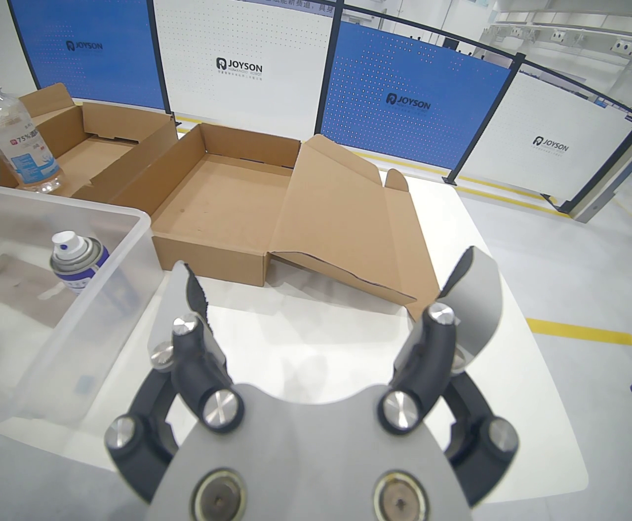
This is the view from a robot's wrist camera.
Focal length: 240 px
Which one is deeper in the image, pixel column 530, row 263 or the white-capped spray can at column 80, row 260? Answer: Pixel column 530, row 263.
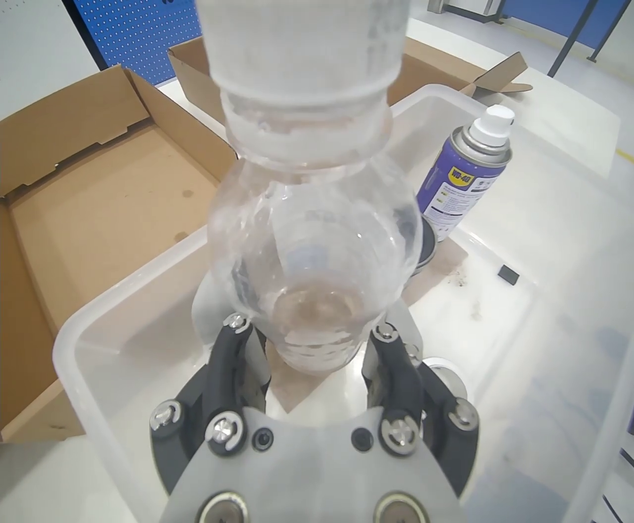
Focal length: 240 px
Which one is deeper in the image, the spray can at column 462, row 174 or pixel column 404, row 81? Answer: Pixel column 404, row 81.
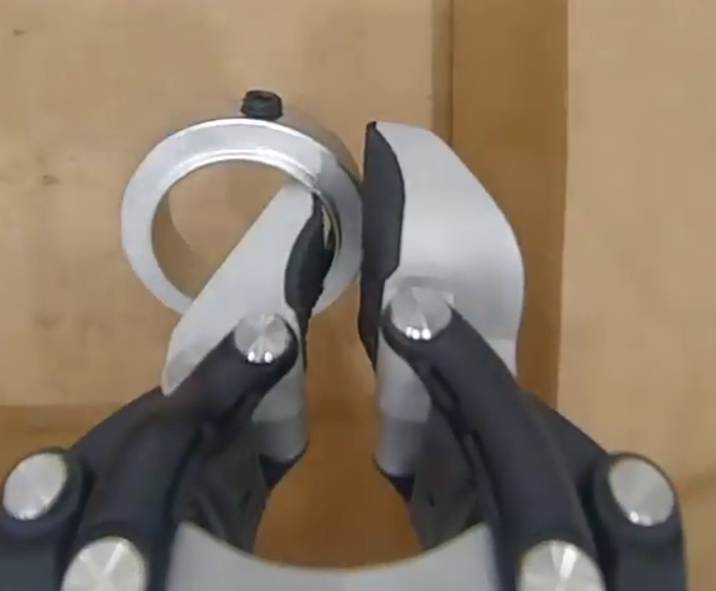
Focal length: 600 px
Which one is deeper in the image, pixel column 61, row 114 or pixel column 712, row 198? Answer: Pixel column 61, row 114.
